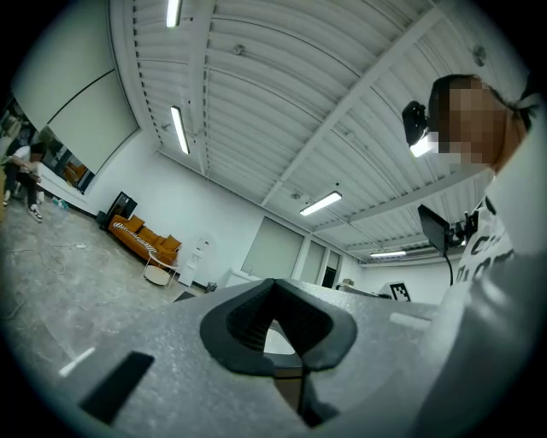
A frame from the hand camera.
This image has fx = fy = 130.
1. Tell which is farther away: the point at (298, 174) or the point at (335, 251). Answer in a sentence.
The point at (335, 251) is more distant.
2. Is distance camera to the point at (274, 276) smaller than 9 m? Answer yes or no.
yes
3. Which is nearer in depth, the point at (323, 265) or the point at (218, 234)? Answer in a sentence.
The point at (218, 234) is the nearer one.
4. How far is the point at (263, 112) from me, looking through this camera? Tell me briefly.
Somewhere near 1.59 m.
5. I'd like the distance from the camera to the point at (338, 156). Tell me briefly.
1.81 m from the camera.
